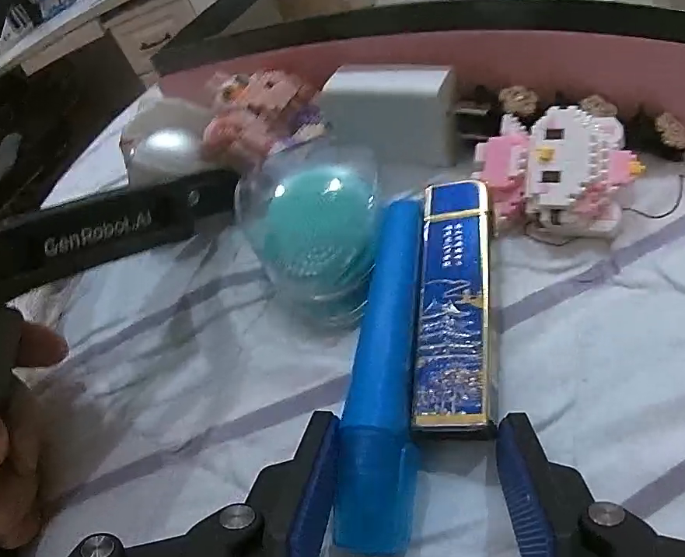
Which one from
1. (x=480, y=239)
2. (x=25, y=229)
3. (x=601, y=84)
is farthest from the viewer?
(x=601, y=84)

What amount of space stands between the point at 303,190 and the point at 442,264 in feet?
0.17

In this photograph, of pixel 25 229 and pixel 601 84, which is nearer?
pixel 25 229

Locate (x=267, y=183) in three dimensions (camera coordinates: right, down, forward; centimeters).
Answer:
(-2.7, -3.3, 16.4)

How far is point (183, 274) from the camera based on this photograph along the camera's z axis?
19.2 cm

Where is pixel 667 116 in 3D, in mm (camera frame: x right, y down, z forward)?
(122, -66, 146)

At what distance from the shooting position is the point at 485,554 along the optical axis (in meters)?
0.10

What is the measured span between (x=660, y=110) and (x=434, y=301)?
0.12m

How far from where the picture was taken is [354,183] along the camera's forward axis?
15.4 centimetres

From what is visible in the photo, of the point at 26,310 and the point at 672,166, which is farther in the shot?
the point at 26,310

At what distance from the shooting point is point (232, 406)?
0.15 meters

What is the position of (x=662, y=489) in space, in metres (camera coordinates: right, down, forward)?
(0.076, 0.051, 0.089)

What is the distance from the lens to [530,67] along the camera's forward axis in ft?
0.53

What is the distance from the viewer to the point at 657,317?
0.12 metres

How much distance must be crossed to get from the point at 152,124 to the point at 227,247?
2.68 inches

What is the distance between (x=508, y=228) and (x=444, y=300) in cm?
4.8

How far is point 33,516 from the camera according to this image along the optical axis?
13.8 centimetres

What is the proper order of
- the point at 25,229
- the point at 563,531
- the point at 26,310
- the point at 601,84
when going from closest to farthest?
the point at 563,531 < the point at 25,229 < the point at 601,84 < the point at 26,310

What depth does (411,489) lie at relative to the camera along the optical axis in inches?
4.23

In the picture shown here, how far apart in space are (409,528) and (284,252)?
0.293ft

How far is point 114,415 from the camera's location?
0.16m

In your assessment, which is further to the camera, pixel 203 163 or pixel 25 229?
pixel 203 163
